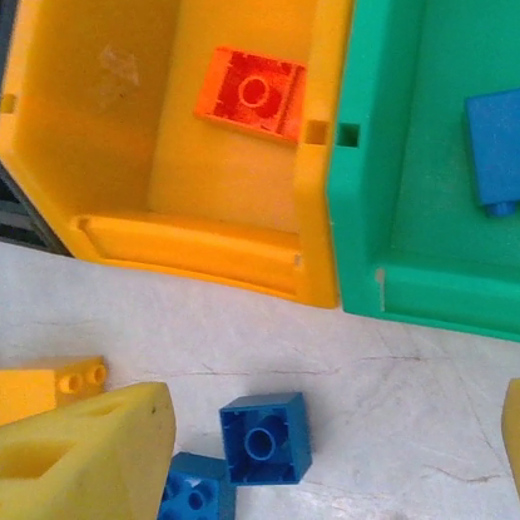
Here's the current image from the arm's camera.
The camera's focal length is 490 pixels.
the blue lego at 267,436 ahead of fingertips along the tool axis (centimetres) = 8
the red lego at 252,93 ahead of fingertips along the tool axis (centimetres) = 15
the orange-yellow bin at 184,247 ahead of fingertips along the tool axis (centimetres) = 10
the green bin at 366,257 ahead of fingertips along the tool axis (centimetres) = 7
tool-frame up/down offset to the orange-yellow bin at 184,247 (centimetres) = down: 2
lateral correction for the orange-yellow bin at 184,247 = left
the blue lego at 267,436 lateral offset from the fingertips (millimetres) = left: 28
